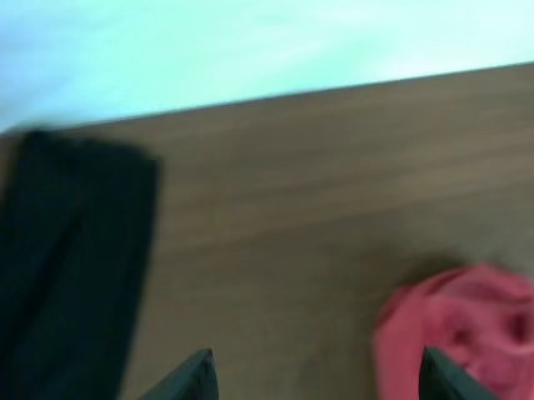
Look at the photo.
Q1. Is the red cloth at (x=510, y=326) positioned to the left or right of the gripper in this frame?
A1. right

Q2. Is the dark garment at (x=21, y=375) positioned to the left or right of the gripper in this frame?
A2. left

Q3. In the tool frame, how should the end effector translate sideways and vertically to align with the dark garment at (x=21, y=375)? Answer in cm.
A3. 24.7cm left; 18.5cm down

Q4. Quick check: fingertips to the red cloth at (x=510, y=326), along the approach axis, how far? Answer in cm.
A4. 18.6cm

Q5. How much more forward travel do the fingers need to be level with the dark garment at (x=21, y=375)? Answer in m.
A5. 0.172m

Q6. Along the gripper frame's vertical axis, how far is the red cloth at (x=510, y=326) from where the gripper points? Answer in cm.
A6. 14.4cm down

